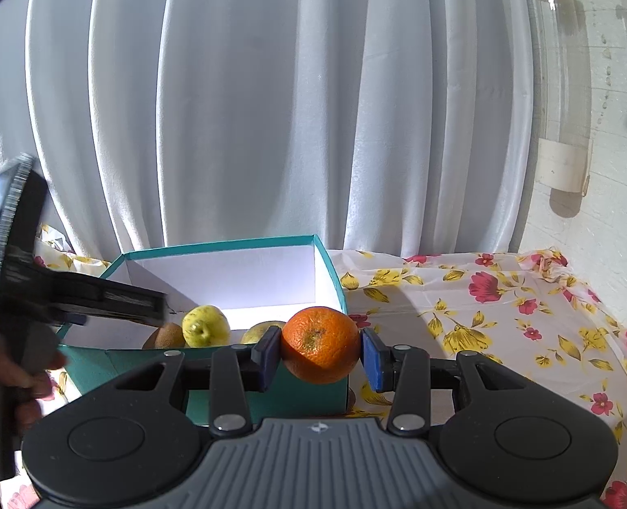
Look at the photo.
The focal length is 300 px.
Input: When you look at this photo, can you tell me which of the two, the kiwi seen at (167,336) or the flowered cloth seen at (499,313), is positioned farther away from the camera that took it?
Output: flowered cloth
Input: Estimate the real-world distance between the flowered cloth seen at (499,313) and the kiwi seen at (167,336). Give it in cm. Round it.
Output: 46
Input: What depth would a depth sensor at the camera report for point (542,224)? Give it in cm. Round it.
Output: 50
Input: Check: point (361,173) nearer than 100 cm to camera? Yes or no?
Output: yes
Input: Tell me the distance from the viewpoint to point (285,200). Give it in cm. Round it.
Output: 54
Input: How far does point (182,206) lie from the point of view of this shot? Give it in cm. Round it.
Output: 49
Input: Based on this photo, what's the distance between point (285,200) and point (506,173)? Give it in cm. Round it.
Output: 46
